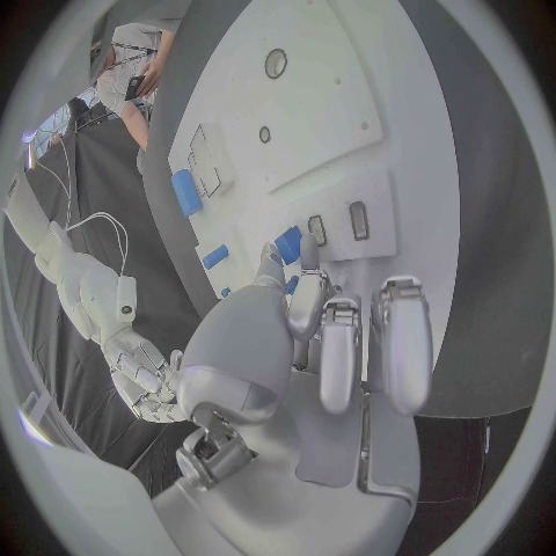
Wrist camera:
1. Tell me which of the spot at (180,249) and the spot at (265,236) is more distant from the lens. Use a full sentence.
In this photo, of the spot at (180,249) and the spot at (265,236), the more distant one is the spot at (180,249).
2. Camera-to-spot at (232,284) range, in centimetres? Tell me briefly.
The spot at (232,284) is at a depth of 26.0 centimetres.
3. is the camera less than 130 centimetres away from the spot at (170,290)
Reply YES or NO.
YES
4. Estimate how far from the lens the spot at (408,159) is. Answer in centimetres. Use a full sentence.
The distance from the camera to the spot at (408,159) is 7.1 centimetres.
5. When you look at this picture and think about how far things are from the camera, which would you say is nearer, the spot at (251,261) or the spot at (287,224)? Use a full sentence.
Of the spot at (251,261) and the spot at (287,224), the shallower in depth is the spot at (287,224).
